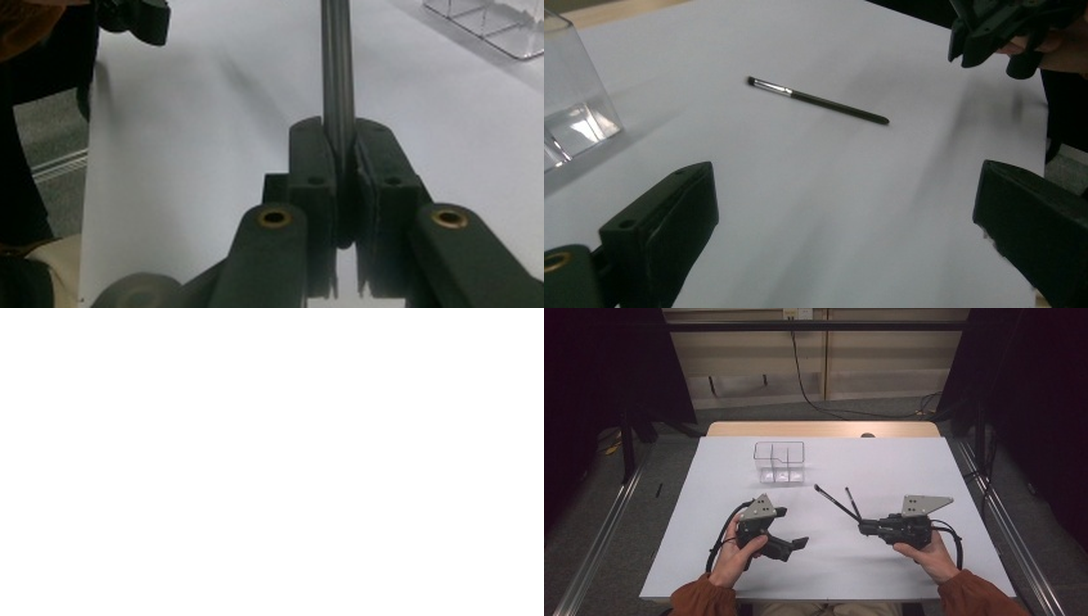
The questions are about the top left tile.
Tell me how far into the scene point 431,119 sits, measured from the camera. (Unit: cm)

26 cm

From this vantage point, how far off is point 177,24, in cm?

44 cm

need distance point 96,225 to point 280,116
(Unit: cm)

13 cm

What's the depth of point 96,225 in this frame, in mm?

250 mm

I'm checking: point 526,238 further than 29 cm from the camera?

no

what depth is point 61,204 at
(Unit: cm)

122 cm

